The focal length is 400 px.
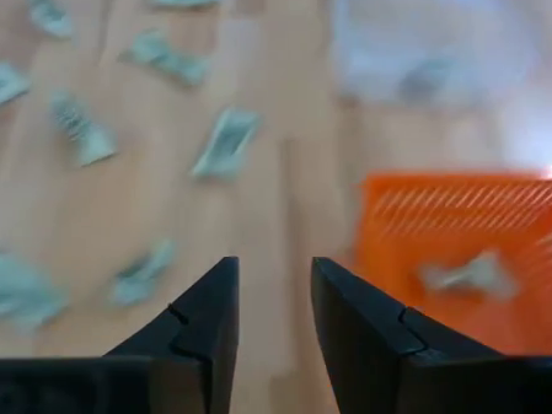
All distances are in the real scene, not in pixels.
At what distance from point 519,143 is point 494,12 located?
170 millimetres

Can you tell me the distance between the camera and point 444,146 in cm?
30.9

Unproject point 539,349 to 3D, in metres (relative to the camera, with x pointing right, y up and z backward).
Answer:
(0.148, -0.081, -0.235)

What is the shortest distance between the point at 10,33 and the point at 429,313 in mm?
350

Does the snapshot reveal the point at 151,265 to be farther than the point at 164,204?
No

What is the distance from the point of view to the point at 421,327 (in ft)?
0.23

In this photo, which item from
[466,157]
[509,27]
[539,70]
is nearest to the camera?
[466,157]

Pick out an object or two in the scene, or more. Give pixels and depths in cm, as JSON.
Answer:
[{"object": "orange tray", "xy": [470, 238], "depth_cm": 26.4}, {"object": "table", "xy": [285, 176], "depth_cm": 26.9}]

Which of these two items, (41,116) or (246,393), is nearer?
(246,393)

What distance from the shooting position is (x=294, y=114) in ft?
0.98

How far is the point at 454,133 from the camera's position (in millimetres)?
317

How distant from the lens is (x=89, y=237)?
222 mm

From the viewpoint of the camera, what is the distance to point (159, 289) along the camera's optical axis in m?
0.22

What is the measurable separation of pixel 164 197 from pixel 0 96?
5.37 inches

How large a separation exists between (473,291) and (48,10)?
0.36 meters

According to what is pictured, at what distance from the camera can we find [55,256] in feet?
0.70

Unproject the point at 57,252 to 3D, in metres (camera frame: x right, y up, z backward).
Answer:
(-0.122, -0.025, -0.214)

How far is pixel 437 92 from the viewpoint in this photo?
336 millimetres
